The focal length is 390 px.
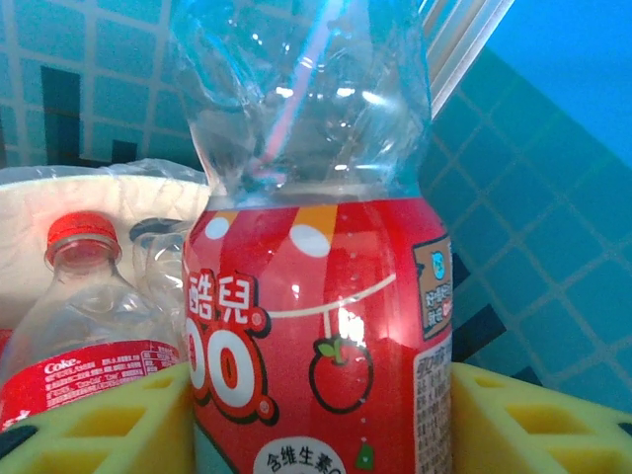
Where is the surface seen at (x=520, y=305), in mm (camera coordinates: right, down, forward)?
(121, 39, 229)

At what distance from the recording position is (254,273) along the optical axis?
64mm

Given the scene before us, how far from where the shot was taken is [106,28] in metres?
0.223

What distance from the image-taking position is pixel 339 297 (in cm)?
6.2

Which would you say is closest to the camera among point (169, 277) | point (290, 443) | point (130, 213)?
point (290, 443)

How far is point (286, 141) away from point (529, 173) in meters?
0.208

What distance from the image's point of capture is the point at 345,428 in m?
0.062

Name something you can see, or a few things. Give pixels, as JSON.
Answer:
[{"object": "clear plastic bottle", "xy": [316, 297]}]

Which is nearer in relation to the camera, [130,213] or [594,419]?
[594,419]

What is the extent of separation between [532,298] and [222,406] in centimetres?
21.0

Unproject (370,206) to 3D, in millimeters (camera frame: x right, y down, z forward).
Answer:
(9, -6, 68)

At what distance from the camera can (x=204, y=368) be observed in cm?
7.0

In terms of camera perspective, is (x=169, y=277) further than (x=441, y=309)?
Yes

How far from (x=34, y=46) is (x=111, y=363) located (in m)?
0.200

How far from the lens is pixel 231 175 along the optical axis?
0.072 meters

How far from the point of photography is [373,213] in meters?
0.067

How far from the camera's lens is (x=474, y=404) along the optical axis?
73mm
